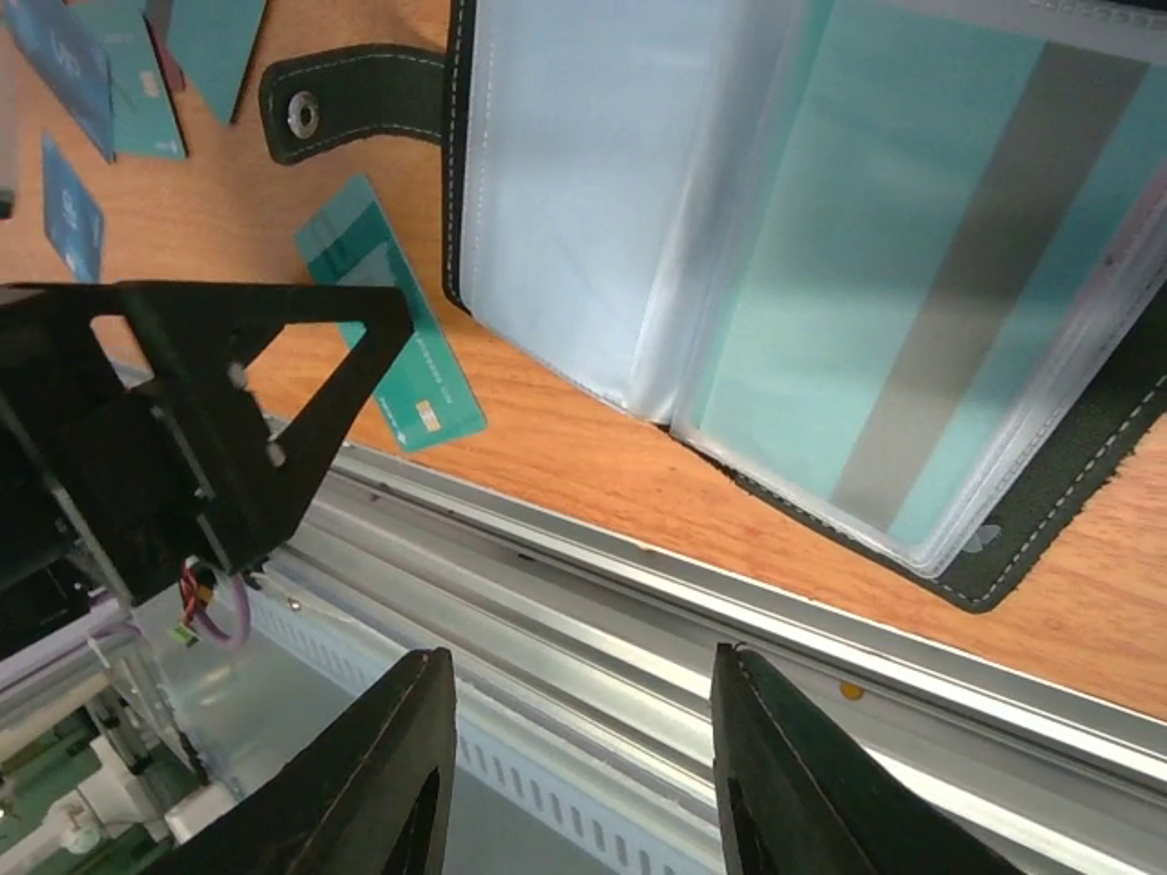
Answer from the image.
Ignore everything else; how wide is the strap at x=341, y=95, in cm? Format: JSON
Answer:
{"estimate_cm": 2}
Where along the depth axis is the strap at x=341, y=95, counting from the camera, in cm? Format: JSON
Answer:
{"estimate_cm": 16}
